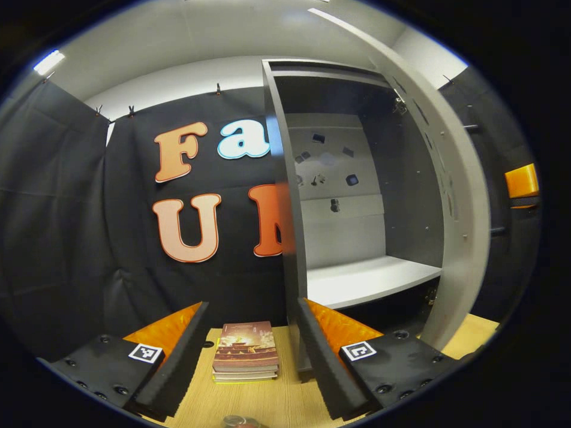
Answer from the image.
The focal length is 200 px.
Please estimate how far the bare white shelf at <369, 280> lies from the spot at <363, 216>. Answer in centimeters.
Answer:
28.0 cm
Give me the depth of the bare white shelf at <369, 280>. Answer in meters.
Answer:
0.376 m
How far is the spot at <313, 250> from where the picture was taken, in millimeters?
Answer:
574 mm
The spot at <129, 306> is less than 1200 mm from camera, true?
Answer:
Yes
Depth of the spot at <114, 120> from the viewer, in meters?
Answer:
0.659 m
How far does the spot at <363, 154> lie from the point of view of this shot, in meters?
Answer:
0.627 m
